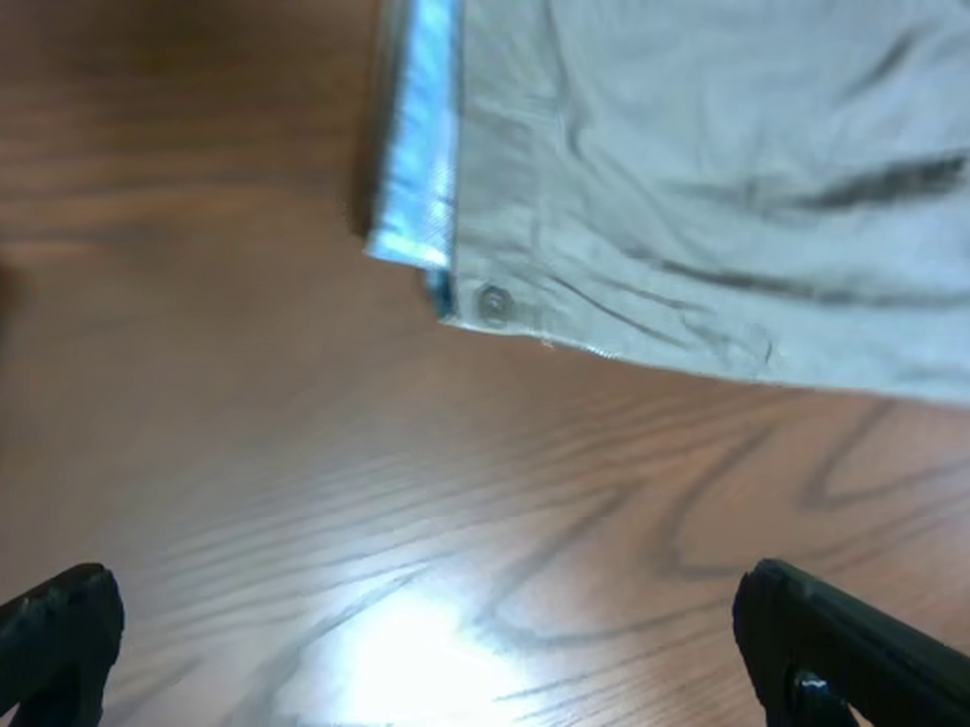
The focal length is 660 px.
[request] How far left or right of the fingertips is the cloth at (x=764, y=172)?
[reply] right 18 cm
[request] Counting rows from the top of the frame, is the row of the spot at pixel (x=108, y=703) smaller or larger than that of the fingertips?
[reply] larger
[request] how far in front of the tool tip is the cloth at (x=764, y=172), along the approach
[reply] 28 cm
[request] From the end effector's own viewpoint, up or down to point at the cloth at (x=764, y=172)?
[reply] up
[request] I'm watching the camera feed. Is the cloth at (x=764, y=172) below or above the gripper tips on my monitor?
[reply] above
